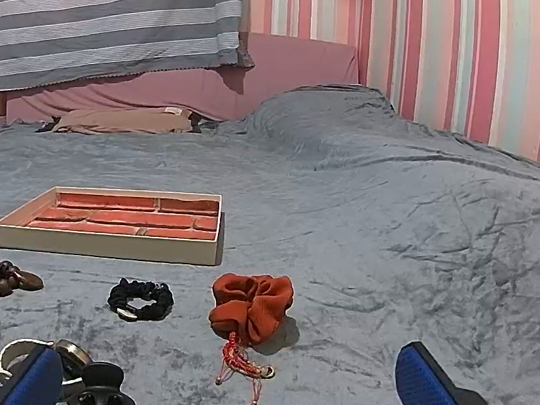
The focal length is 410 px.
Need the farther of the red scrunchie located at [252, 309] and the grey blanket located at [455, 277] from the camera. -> Looks like the grey blanket.
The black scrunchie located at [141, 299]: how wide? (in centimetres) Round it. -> Maybe 7 centimetres.
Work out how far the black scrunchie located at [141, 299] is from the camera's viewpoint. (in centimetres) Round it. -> I'd say 44 centimetres.
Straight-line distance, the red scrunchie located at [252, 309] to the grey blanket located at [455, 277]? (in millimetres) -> Somewhere around 293 millimetres.
